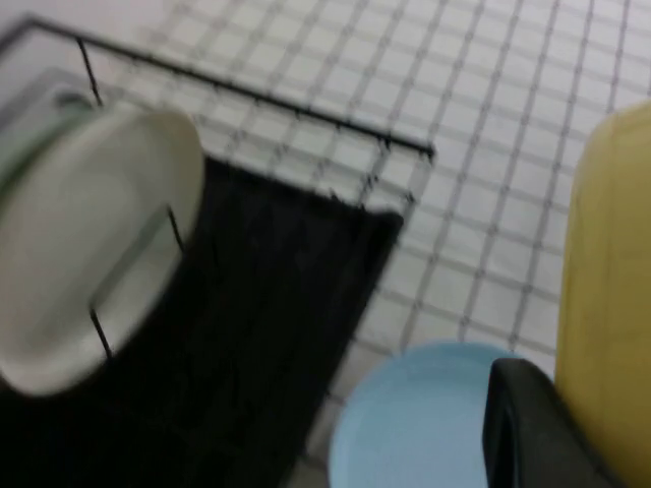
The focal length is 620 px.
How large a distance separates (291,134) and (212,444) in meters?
0.28

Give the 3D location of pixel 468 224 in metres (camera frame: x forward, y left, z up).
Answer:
(0.527, -0.120, 0.022)

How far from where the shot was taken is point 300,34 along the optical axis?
2.043 feet

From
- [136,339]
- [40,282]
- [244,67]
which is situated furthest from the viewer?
[244,67]

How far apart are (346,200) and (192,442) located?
0.23m

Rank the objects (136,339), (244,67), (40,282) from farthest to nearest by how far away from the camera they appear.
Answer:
(244,67)
(136,339)
(40,282)

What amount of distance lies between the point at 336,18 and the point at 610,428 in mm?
602

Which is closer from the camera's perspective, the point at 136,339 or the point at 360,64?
the point at 136,339

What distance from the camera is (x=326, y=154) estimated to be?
1.792ft

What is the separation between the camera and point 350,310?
464 mm

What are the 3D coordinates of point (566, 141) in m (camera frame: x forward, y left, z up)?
(0.593, -0.227, 0.103)

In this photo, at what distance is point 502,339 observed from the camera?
0.48 meters

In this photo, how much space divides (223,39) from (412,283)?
308 mm

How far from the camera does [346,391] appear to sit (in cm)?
43.5

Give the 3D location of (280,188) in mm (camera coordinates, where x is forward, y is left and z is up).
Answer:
(515, 40, 51)

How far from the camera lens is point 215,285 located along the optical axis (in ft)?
1.50

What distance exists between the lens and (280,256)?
1.578 ft

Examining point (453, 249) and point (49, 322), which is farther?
point (453, 249)

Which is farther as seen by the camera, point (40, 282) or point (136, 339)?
point (136, 339)

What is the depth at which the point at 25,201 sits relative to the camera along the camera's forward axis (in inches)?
11.72

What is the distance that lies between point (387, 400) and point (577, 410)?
0.32 meters

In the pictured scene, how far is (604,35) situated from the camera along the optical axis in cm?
69.3

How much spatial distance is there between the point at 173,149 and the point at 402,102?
280mm
